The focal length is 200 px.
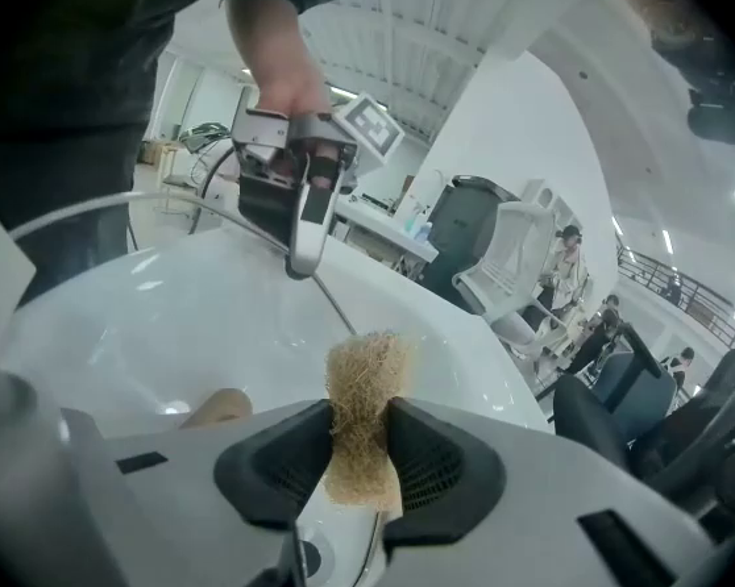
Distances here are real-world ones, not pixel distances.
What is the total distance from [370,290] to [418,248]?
61.4cm

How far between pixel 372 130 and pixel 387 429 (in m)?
0.229

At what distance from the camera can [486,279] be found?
0.909 metres

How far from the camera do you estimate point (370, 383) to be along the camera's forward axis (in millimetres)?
90

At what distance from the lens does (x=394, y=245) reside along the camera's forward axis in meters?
0.845

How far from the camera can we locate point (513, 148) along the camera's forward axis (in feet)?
5.844

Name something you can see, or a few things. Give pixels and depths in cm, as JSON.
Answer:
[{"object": "tan scrubber", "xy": [365, 388], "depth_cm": 8.9}]

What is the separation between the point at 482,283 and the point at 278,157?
1.011m

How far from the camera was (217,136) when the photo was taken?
1165mm

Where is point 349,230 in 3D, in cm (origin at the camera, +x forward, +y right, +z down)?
(87.7, -8.0, -28.3)

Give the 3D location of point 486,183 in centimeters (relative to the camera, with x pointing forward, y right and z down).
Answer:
(104.4, 73.5, -68.0)

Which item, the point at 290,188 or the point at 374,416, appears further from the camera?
the point at 290,188

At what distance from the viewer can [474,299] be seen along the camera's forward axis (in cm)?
86.0

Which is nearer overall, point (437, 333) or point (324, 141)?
point (324, 141)

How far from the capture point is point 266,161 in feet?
0.480

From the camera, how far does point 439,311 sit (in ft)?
0.967

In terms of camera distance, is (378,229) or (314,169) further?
(378,229)

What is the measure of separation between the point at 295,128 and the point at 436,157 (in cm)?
176.7
